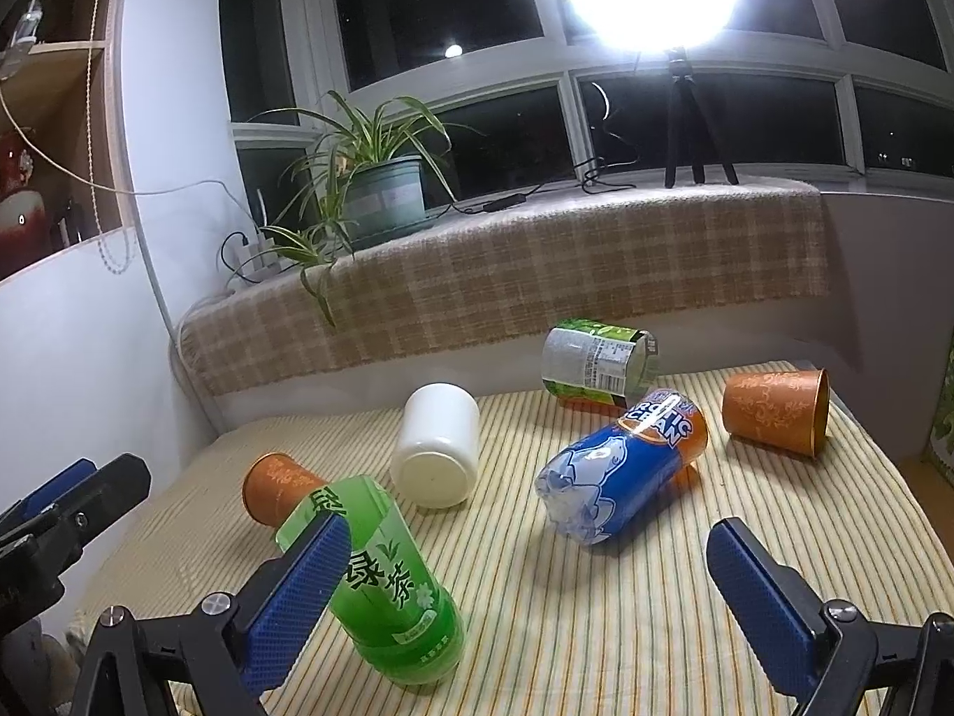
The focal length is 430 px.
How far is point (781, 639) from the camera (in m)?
0.062
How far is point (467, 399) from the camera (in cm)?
40.4
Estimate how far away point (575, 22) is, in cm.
89.7
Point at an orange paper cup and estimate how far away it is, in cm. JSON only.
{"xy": [772, 409], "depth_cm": 30.6}
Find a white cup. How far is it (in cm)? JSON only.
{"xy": [435, 463], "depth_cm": 32.7}
